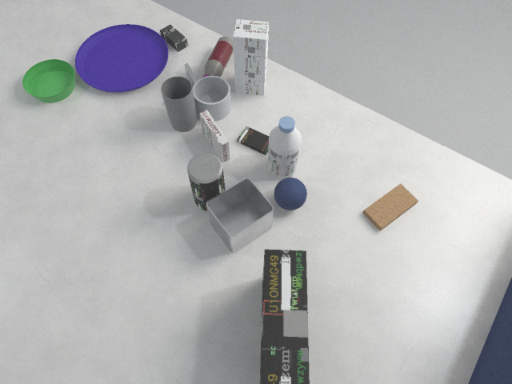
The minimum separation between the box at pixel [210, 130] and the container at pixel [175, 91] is 2.1 centimeters.
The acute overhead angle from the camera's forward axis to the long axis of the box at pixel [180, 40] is 43°.
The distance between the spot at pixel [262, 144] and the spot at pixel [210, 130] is 12.3 centimeters.
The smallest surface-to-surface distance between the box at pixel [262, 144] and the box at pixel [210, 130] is 3.6 centimeters.
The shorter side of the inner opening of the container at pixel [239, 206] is 8.4 centimeters.
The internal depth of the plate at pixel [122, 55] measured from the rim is 1.6 centimeters.
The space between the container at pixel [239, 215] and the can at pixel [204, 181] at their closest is 0.9 centimeters.
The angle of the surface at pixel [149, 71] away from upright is 90°.
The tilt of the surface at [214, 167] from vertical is 90°.
